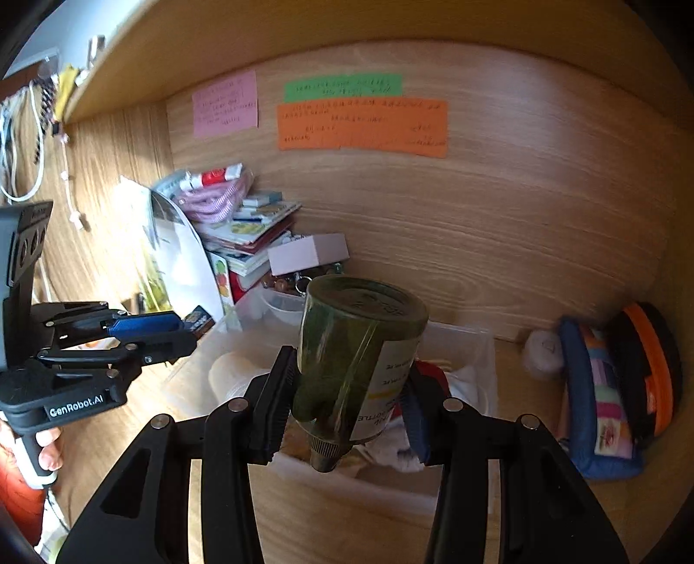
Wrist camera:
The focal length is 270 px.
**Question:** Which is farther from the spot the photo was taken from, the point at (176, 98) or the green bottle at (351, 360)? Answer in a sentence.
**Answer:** I think the point at (176, 98).

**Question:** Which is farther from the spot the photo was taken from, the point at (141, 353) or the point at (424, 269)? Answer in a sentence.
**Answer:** I think the point at (424, 269).

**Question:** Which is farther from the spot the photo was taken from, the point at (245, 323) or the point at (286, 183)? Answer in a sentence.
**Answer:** I think the point at (286, 183).

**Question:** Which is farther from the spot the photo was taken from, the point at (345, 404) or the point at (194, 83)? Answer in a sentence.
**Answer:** I think the point at (194, 83).

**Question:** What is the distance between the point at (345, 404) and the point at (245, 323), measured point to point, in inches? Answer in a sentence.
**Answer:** That's roughly 8.9 inches.

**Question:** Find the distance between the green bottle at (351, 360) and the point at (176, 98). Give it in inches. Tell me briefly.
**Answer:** About 20.3 inches apart.

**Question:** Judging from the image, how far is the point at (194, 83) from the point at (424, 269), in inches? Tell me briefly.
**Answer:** Close to 17.5 inches.

